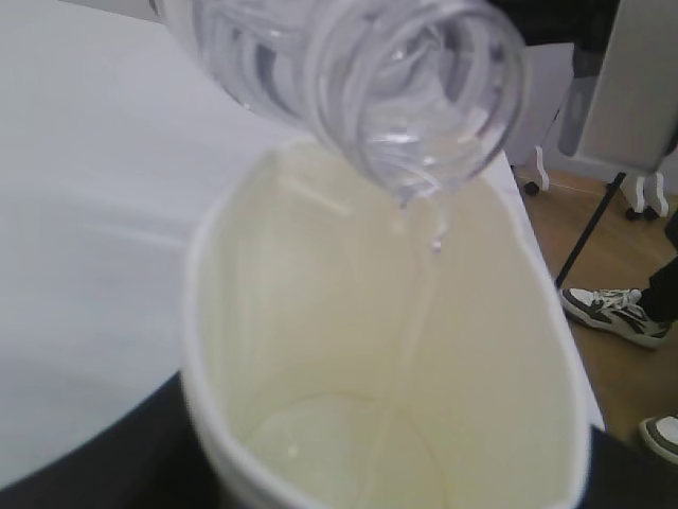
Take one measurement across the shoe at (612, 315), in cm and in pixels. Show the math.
Actual size ~ 13.0 cm
Opposite edges: (607, 331), (622, 289)
Size in pixels = sqrt((622 - 607)**2 + (331 - 289)**2) = 45 px
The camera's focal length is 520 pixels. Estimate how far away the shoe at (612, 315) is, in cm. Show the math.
Depth = focal length * actual size / size in pixels = 520 * 13.0 / 45 = 150.2 cm
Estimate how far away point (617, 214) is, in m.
1.962
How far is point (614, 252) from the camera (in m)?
1.743
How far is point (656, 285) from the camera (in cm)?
143.2
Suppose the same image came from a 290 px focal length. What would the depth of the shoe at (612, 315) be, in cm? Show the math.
Depth = focal length * actual size / size in pixels = 290 * 13.0 / 45 = 83.8 cm
